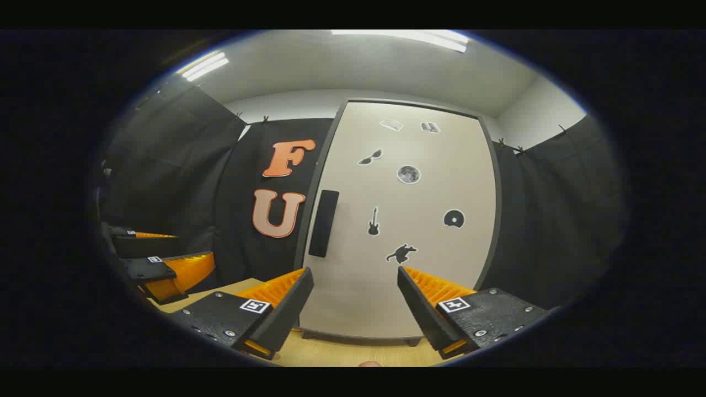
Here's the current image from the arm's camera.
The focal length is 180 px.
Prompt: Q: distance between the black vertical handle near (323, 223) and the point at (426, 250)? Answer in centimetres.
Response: 18.9 centimeters

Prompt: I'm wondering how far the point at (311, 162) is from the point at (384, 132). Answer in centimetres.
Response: 66.3 centimeters

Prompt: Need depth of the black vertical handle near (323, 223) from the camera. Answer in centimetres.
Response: 30.2 centimeters

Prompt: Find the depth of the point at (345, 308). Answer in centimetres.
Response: 27.4 centimeters

